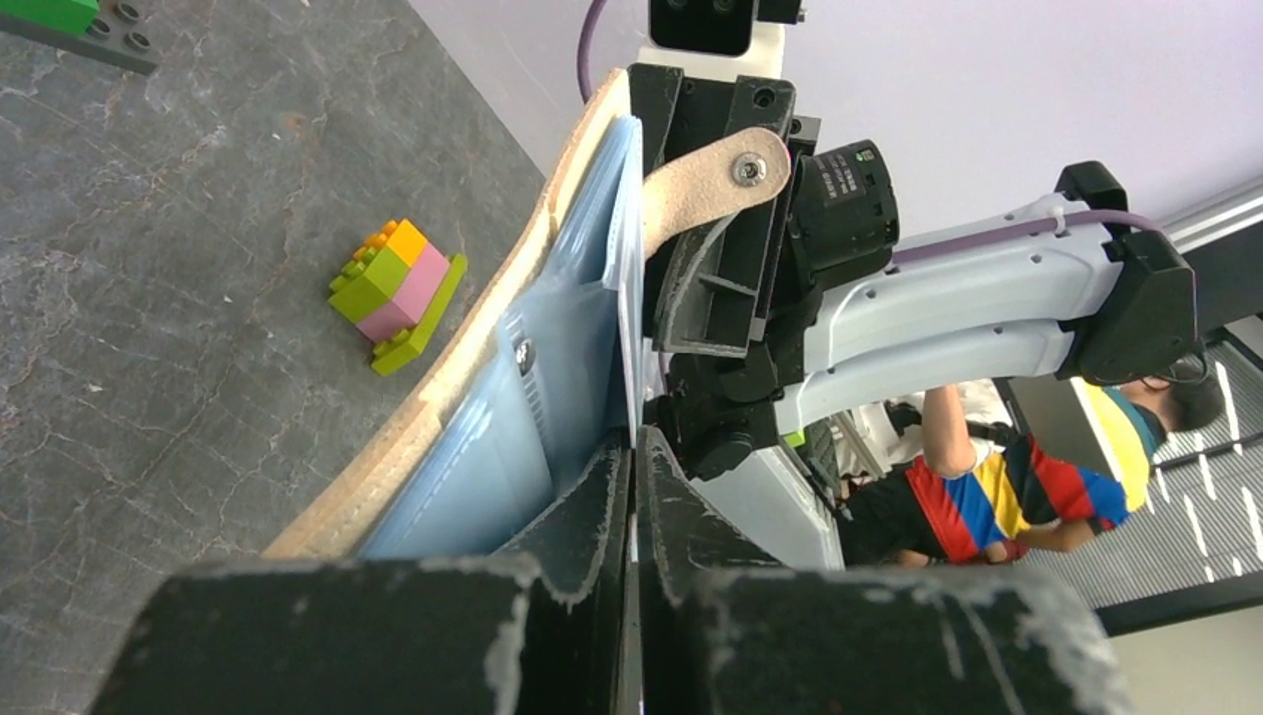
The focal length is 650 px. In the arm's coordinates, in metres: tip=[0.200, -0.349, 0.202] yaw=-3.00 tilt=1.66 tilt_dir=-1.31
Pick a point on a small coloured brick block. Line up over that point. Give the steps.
Small coloured brick block: pixel (401, 349)
Where the gripper would land: (204, 657)
Gap right in the picture ~ 0.014 m
Gap up in the picture ~ 0.163 m
Picture right, in the arm's axes = (cos(yaw), sin(yaw)) = (cos(-3.00), sin(-3.00)) = (-0.990, -0.141)
Picture up, in the arm's axes = (-sin(yaw), cos(yaw)) = (0.141, -0.990)
Move = gap right * picture right + gap up * picture up = 0.014 * (-0.990, -0.141) + 0.163 * (0.141, -0.990) = (0.009, -0.163) m
Target = tip + move = (0.200, -0.349) + (0.009, -0.163) = (0.209, -0.512) m
Distance to move = sqrt(0.009**2 + (-0.163)**2) = 0.163 m
Lined up before the move (within 0.02 m)? 0.163 >= 0.02, so no
